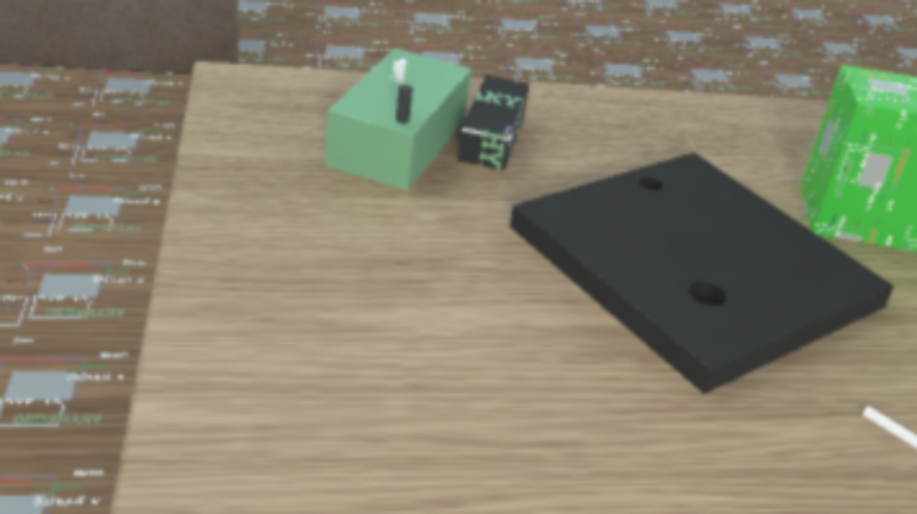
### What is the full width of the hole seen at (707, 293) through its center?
about 2.0 cm

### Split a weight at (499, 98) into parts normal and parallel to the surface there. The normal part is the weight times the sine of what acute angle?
about 90°

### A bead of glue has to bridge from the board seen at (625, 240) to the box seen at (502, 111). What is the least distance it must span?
about 4.8 cm

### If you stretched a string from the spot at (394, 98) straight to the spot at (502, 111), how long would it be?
about 6.8 cm

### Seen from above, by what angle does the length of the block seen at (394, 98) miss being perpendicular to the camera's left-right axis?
about 15°

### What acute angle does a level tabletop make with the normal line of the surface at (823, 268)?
about 90°

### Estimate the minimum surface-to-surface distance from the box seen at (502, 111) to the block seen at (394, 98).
about 0.7 cm

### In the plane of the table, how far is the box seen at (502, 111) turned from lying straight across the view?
about 78°

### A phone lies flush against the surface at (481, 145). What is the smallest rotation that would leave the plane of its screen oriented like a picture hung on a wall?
about 0°

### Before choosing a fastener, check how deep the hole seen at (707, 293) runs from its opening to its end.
about 1.0 cm

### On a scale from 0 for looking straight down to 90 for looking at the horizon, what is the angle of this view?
about 55°

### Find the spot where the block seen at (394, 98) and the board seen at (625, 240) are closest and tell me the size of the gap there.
about 6.3 cm

